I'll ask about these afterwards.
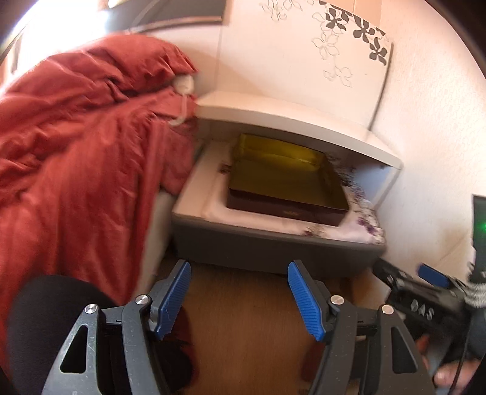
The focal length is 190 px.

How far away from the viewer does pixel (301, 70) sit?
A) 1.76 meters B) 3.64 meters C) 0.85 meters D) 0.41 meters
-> D
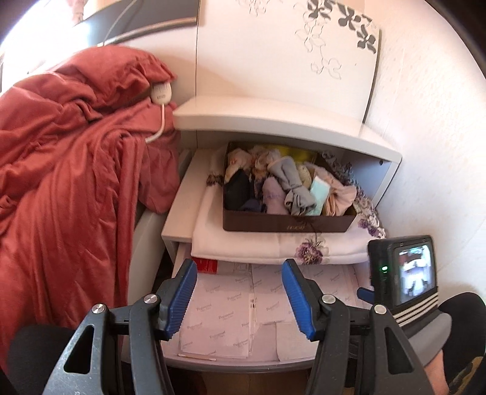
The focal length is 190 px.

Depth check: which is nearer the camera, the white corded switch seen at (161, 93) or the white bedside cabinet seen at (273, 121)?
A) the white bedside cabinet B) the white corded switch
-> A
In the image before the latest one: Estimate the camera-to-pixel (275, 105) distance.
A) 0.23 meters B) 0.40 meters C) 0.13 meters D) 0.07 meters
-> B
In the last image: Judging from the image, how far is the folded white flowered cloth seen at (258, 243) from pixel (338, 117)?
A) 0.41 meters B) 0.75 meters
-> A
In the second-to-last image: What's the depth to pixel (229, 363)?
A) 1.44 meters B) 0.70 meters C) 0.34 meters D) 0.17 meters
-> C
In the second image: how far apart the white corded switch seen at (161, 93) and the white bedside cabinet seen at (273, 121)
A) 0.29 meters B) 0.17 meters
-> A
